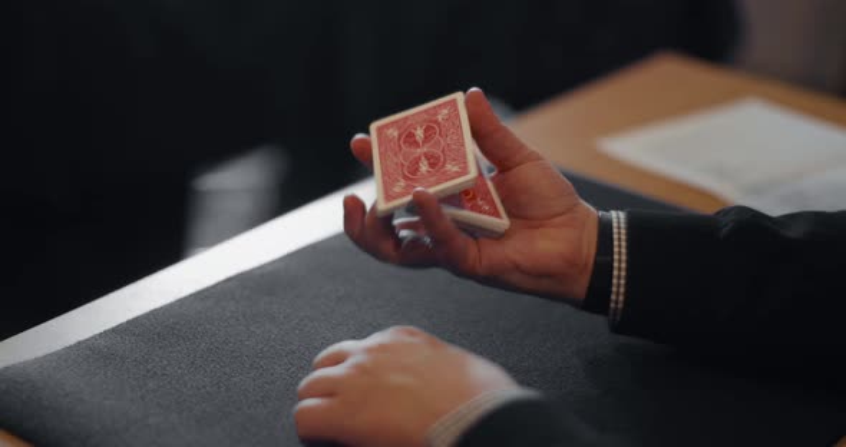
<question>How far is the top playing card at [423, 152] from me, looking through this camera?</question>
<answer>approximately 82.6 centimeters</answer>
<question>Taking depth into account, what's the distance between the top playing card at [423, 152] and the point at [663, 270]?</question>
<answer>approximately 16.7 centimeters</answer>
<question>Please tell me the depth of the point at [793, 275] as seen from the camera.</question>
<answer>approximately 79.7 centimeters</answer>
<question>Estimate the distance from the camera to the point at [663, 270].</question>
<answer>approximately 79.6 centimeters</answer>
